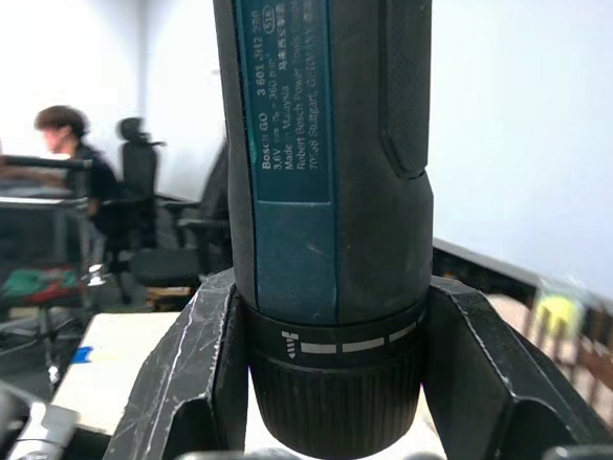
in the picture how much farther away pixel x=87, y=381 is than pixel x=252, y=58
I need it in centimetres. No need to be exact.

Approx. 43 centimeters

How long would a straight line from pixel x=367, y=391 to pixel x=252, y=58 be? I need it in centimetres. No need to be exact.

Approx. 6 centimeters

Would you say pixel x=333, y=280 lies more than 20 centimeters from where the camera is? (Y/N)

N

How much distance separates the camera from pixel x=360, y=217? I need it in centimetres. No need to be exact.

Approx. 6 centimeters

